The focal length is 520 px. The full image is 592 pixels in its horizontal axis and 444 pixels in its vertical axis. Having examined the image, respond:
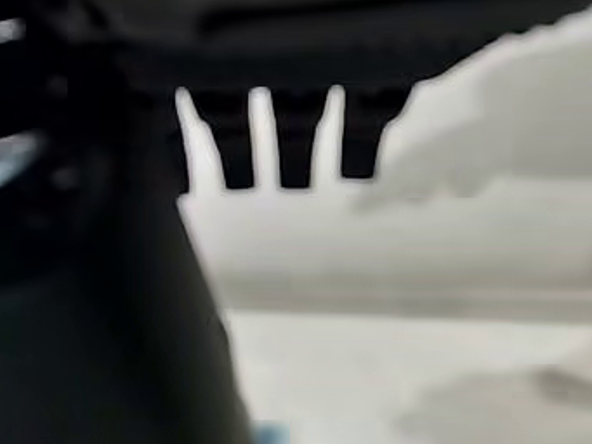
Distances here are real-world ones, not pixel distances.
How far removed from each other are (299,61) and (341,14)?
0.034ft

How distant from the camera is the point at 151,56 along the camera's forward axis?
60mm

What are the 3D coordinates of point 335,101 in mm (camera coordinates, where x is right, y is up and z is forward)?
(16, 50, 212)

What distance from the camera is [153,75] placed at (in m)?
0.063

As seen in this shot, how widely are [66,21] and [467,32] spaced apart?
0.150 feet

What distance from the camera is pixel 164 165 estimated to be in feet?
0.215

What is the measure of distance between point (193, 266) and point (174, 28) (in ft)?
0.103

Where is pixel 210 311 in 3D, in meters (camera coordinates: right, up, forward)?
(-0.012, -0.013, 0.076)

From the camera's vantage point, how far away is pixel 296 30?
0.059 m

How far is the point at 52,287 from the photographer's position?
55 millimetres

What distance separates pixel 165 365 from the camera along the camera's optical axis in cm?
6.8

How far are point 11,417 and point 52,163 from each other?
0.102 ft

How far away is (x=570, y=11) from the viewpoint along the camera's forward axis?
6.2 centimetres

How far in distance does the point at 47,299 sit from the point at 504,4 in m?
0.060

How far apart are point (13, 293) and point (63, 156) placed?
0.048 feet

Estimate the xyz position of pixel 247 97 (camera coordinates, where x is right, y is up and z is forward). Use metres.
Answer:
(-0.010, 0.027, 0.110)

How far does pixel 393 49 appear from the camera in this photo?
0.066m

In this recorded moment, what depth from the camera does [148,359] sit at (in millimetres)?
65
